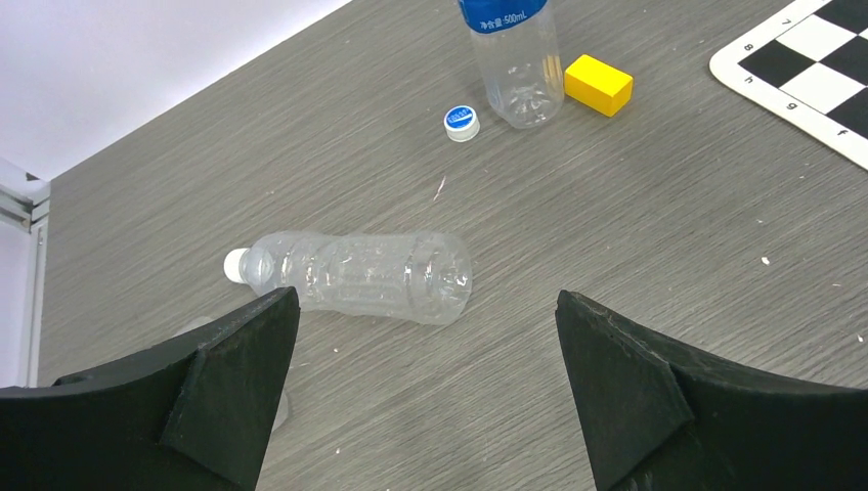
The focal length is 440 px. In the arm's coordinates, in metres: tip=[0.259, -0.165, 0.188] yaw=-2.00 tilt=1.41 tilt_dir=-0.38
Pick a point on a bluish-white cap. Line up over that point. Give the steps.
Bluish-white cap: at (462, 120)
Going straight down, the gripper lands at: (500, 400)
Offset right in the picture ≈ -0.012 m
Offset up in the picture ≈ 0.234 m
Picture right, in the arm's axes = (cos(yaw), sin(yaw)) = (cos(-2.00), sin(-2.00)) = (-0.416, -0.909)
Picture up, in the arm's axes = (-sin(yaw), cos(yaw)) = (0.909, -0.416)
Move = offset right × picture right + offset up × picture up = -0.012 × (-0.416, -0.909) + 0.234 × (0.909, -0.416) = (0.218, -0.086) m
New position = tip + move = (0.259, -0.165) + (0.218, -0.086) = (0.477, -0.251) m
Length of the move = √(0.218² + (-0.086)²) = 0.234 m
Lined up before moving (within 0.02 m)? 0.234 ≥ 0.02, so no
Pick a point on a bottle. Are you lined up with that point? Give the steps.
Bottle: at (396, 276)
Going straight down, the gripper lands at: (500, 400)
Offset right in the picture ≈ -0.050 m
Offset up in the picture ≈ 0.065 m
Picture right, in the arm's axes = (cos(yaw), sin(yaw)) = (cos(-2.00), sin(-2.00)) = (-0.416, -0.909)
Picture up, in the arm's axes = (-sin(yaw), cos(yaw)) = (0.909, -0.416)
Move = offset right × picture right + offset up × picture up = -0.050 × (-0.416, -0.909) + 0.065 × (0.909, -0.416) = (0.080, 0.018) m
New position = tip + move = (0.259, -0.165) + (0.080, 0.018) = (0.339, -0.147) m
Length of the move = √(0.080² + 0.018²) = 0.082 m
Lined up (within 0.02 m)? 0.082 ≥ 0.02, so no
